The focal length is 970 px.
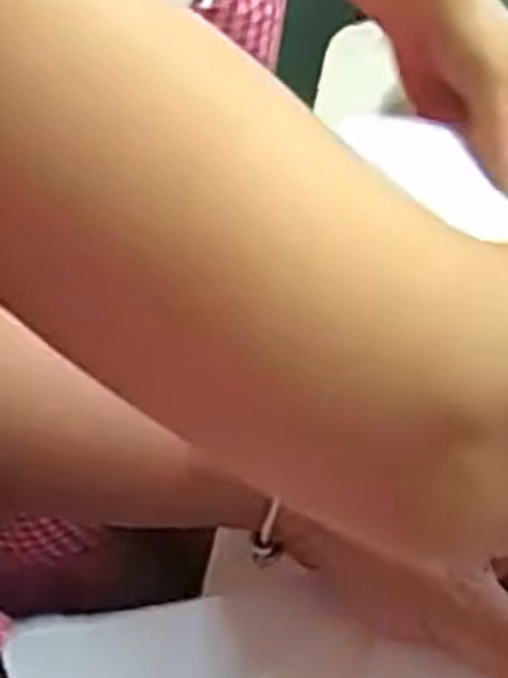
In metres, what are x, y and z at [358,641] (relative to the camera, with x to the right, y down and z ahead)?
(0.034, 0.095, 0.321)

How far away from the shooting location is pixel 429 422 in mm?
196

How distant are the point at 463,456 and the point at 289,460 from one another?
37mm

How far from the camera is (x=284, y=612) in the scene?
329 millimetres

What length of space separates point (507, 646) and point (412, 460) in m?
0.138

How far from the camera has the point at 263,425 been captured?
20.7cm

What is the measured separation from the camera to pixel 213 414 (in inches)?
8.37

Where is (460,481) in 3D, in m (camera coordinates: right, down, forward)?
(0.043, 0.029, 0.200)

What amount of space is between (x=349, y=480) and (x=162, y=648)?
14.7 cm

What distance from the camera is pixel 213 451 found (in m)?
0.219

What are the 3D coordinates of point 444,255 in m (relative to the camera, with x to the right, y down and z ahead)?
(0.040, -0.018, 0.203)

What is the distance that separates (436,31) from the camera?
44.0 cm

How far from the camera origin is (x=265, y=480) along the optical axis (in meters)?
0.217

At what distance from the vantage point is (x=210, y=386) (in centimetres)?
20.7

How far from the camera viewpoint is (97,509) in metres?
0.353
